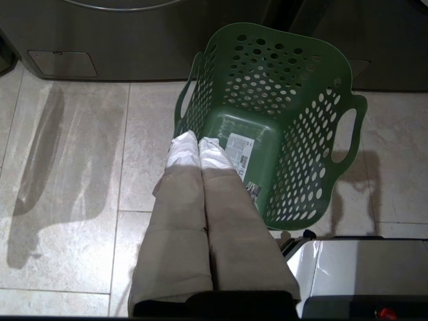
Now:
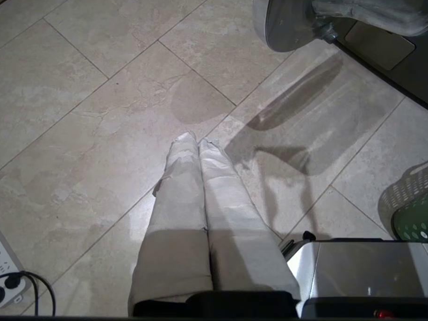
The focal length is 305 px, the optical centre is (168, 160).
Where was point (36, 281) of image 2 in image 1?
out of view
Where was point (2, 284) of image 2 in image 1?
out of view
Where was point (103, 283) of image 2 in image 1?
out of view
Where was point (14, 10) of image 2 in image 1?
out of view
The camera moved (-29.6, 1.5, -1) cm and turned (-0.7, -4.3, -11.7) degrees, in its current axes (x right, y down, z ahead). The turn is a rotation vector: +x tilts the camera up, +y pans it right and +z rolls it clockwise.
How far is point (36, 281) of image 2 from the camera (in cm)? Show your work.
In image 1: out of view, so can't triangulate
Estimated depth ≈ 75.2 cm
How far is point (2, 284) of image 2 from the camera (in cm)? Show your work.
In image 1: out of view, so can't triangulate
Estimated depth ≈ 72.8 cm
